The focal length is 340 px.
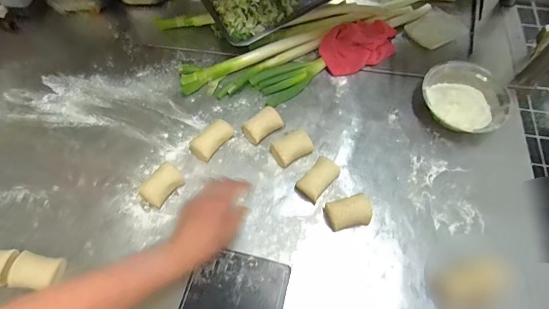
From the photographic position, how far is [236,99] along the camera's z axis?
0.706 metres

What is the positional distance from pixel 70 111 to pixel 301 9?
1.790ft

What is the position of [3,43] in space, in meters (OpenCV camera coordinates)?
(-0.644, -0.264, 0.799)

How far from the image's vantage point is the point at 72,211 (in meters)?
0.603

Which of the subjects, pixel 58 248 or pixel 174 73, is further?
pixel 174 73

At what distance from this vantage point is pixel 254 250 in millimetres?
570

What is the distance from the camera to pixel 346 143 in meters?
0.668

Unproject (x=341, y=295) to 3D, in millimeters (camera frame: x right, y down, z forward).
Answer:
(110, 232, 555)

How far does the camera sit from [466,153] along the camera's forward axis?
0.653 m

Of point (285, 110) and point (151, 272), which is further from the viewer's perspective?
point (285, 110)

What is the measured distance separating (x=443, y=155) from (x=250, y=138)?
378mm

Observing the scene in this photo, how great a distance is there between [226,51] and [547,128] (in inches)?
59.01

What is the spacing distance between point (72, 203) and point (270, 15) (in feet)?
1.803

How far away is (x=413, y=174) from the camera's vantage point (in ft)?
2.094

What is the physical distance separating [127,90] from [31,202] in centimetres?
27.7

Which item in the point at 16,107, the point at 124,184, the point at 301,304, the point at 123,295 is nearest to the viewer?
the point at 123,295

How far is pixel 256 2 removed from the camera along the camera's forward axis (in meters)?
0.737

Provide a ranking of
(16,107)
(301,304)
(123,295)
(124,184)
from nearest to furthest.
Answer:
(123,295) → (301,304) → (124,184) → (16,107)

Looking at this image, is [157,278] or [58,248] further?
[58,248]

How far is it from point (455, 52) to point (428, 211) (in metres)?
0.390

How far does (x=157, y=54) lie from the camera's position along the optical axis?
761 mm

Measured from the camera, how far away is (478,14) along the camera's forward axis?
79.7 centimetres

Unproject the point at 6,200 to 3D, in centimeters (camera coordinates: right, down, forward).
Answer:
(-48.2, 8.2, 60.4)
